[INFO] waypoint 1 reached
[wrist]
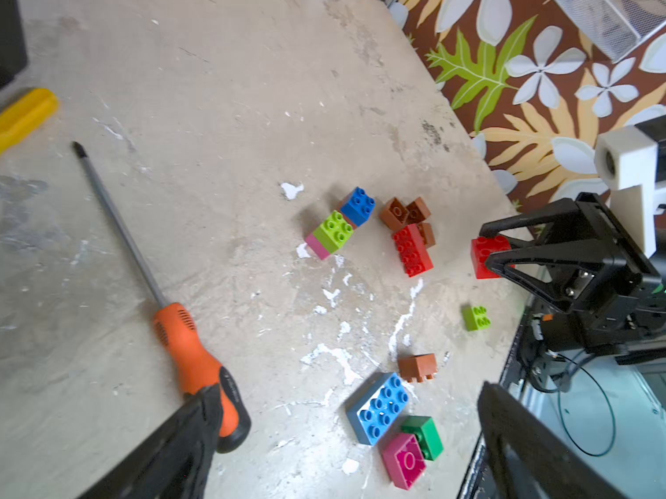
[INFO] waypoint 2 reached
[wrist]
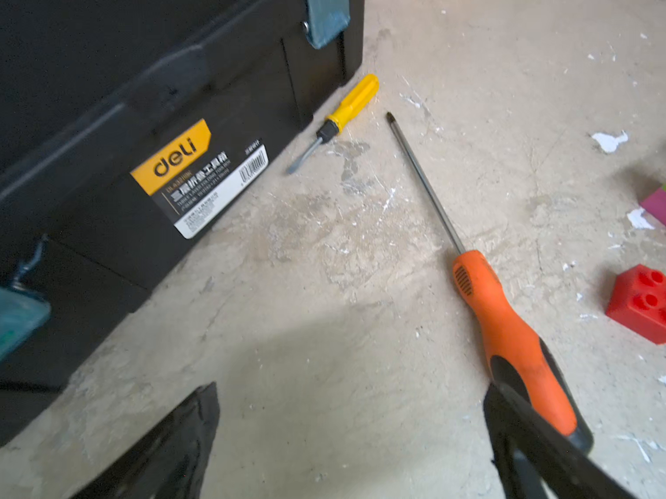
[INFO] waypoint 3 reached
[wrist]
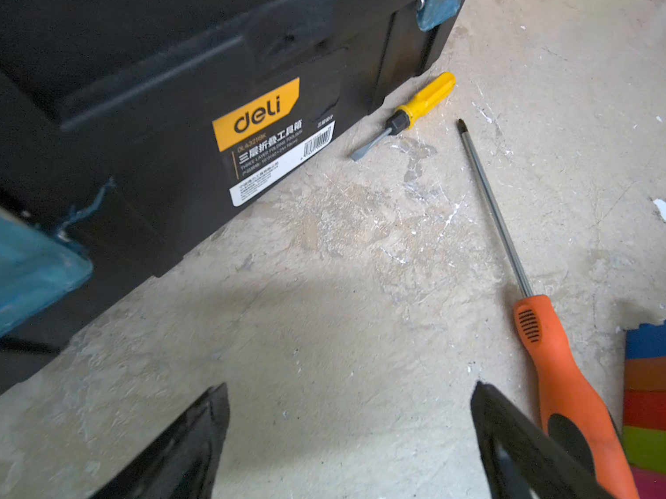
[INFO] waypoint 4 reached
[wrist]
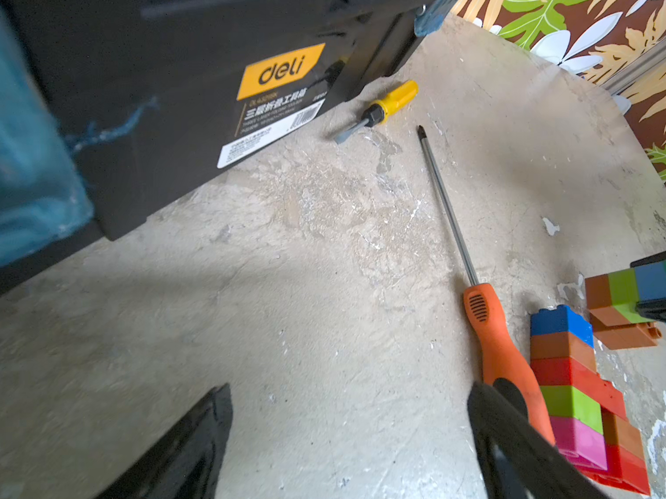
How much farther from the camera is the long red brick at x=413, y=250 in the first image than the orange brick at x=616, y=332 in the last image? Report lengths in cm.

12.3 cm

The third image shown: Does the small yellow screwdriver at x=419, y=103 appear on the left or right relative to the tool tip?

right

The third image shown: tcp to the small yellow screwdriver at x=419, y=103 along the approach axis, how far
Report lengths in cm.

19.7 cm

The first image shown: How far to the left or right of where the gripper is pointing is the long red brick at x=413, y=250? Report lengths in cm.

right 8.1 cm

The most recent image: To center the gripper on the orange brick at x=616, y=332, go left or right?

right

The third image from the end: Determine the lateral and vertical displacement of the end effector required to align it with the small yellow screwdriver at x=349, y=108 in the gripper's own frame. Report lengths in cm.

left 0.4 cm / up 6.3 cm

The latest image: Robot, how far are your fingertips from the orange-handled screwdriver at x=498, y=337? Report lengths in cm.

14.7 cm

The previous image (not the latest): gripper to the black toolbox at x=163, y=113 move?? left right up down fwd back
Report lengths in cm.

left 6.2 cm / up 7.8 cm / forward 4.1 cm

